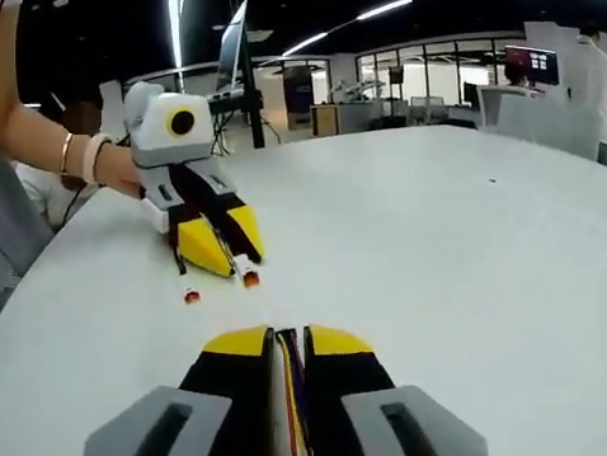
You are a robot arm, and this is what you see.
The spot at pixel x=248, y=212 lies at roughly 208 millimeters from the camera.
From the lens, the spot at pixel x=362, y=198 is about 292 millimeters away.
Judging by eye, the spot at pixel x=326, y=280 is 171 millimeters from the camera.
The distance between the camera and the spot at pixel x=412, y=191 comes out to 298 millimeters.
